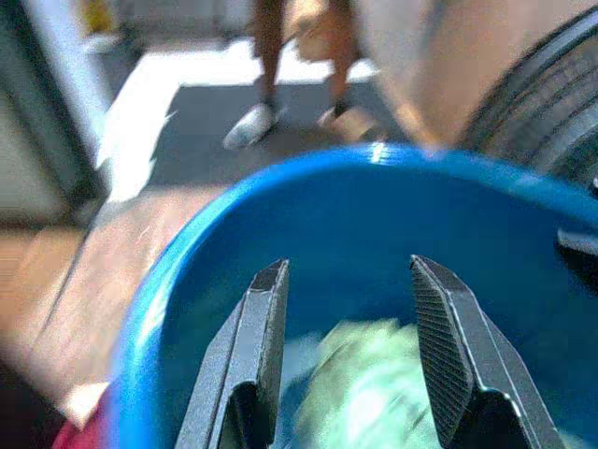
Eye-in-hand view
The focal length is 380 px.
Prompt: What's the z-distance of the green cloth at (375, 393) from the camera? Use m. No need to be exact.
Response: It's about 0.28 m away.

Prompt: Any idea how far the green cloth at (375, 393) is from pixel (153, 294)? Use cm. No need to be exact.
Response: ~19 cm

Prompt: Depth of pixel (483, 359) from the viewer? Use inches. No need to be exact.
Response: 3 in, roughly.

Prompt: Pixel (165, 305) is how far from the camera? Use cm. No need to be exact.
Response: Roughly 16 cm from the viewpoint.

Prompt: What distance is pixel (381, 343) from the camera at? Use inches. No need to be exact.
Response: I'd estimate 12 in.

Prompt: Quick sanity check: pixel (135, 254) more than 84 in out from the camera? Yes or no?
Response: No

